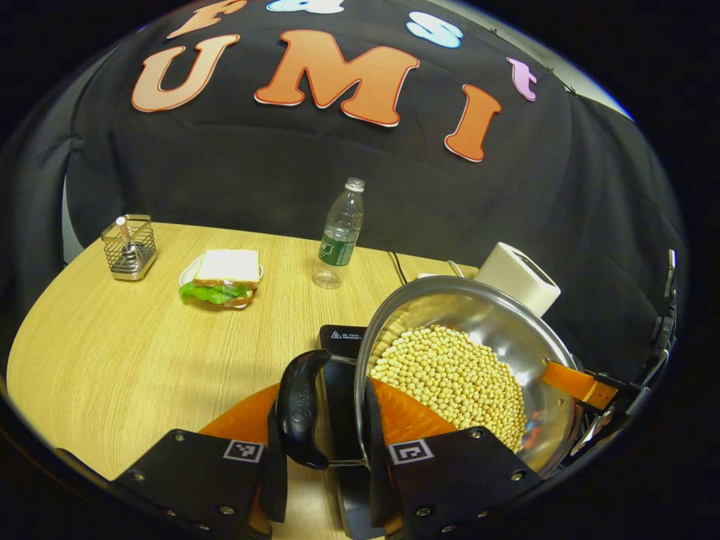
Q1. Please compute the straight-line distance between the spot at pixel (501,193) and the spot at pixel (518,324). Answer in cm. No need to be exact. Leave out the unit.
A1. 63

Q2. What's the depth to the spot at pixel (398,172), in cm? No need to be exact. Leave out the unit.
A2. 58

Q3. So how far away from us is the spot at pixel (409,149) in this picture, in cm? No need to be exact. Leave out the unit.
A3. 54

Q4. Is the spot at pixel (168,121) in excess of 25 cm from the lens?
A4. yes

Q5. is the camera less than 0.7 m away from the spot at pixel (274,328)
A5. yes

